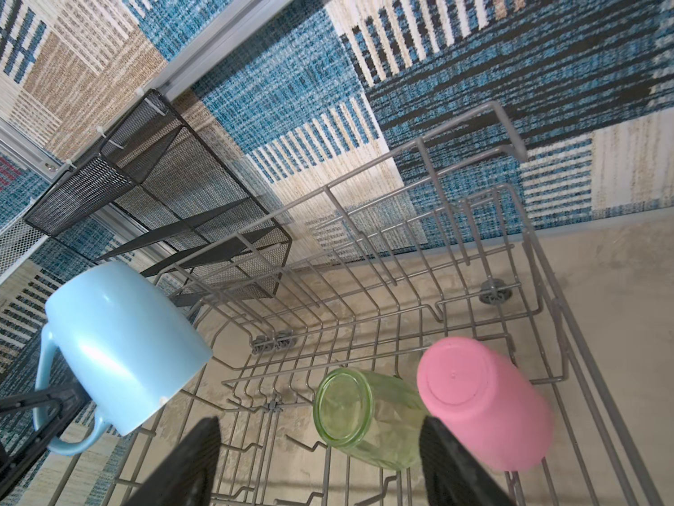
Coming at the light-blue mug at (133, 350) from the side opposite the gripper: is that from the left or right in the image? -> left
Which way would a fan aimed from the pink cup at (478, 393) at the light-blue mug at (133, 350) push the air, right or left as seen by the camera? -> left
